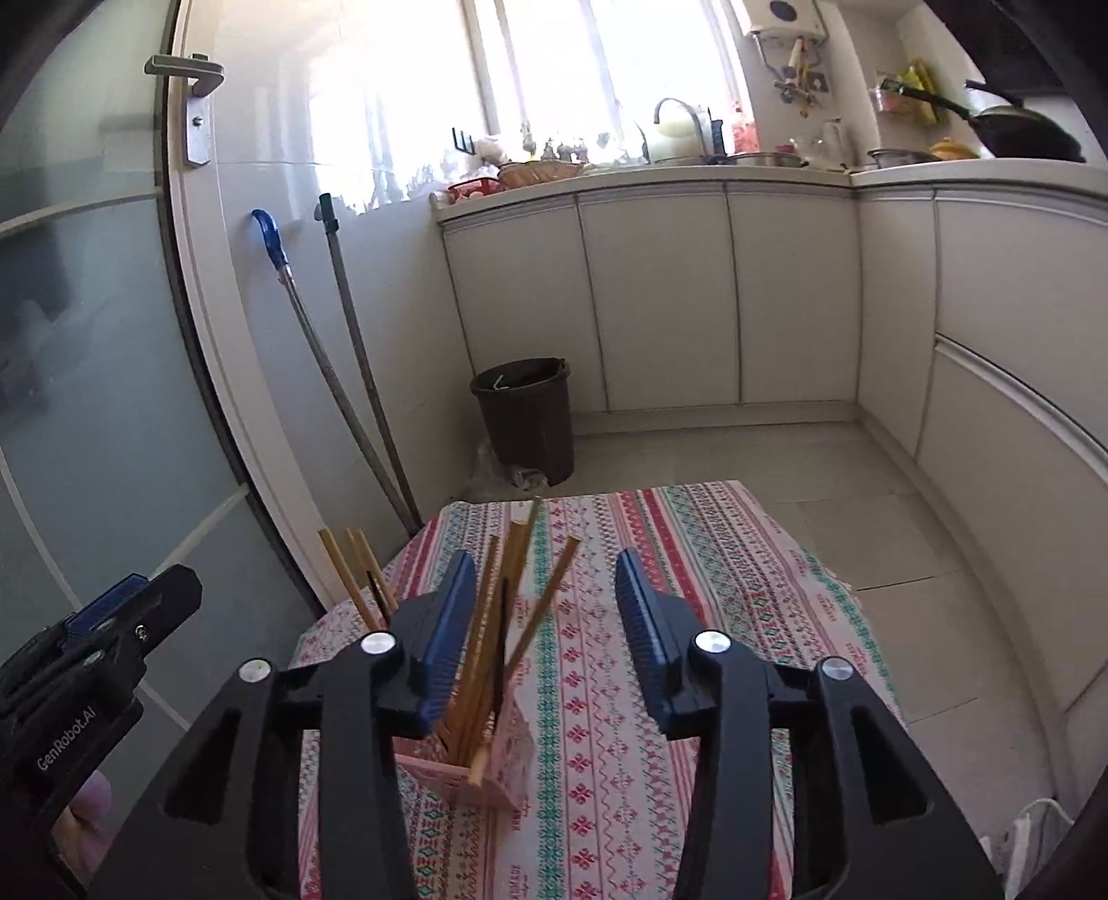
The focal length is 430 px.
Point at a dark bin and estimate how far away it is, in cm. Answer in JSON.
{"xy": [525, 395], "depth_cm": 99.7}
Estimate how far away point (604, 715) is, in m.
0.312
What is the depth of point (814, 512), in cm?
83.6
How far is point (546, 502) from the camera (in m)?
0.602
